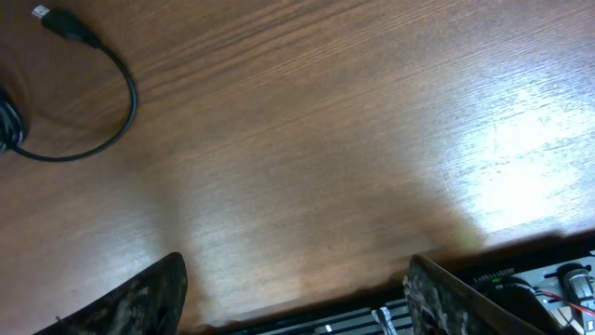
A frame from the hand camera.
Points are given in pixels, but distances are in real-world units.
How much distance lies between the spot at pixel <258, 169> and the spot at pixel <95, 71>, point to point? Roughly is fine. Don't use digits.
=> Nineteen centimetres
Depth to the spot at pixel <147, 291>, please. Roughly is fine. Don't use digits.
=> Seven centimetres
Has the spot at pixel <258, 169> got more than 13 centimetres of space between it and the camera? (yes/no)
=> Yes
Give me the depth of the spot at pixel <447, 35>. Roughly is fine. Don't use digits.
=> Twenty-seven centimetres
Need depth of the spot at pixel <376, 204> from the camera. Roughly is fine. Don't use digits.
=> Thirty-four centimetres
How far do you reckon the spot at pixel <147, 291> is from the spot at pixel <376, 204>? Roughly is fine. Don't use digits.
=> Thirty centimetres
